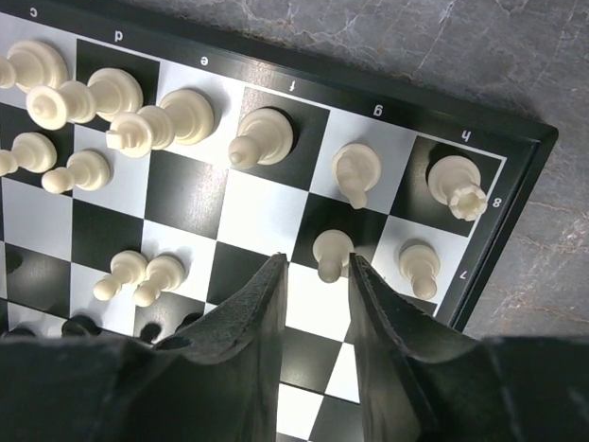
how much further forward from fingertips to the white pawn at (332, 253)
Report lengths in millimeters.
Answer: roughly 6 mm
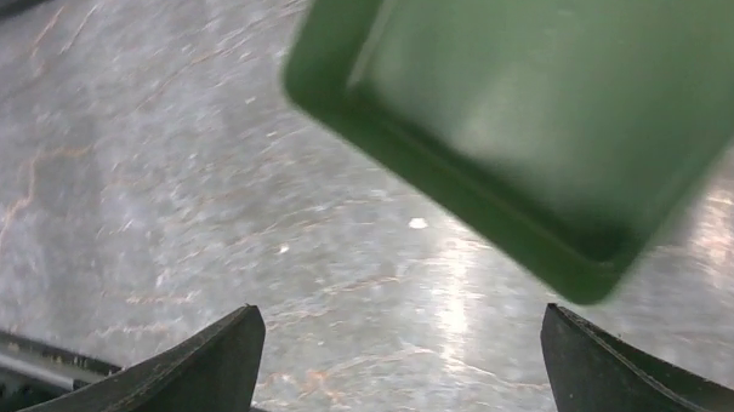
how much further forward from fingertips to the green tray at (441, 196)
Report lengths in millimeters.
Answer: roughly 102 mm
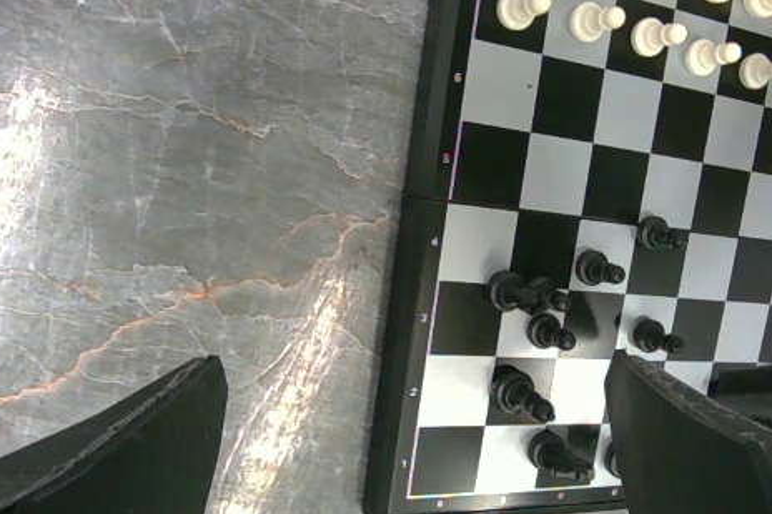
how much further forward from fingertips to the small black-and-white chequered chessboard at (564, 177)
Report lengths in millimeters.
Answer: roughly 151 mm
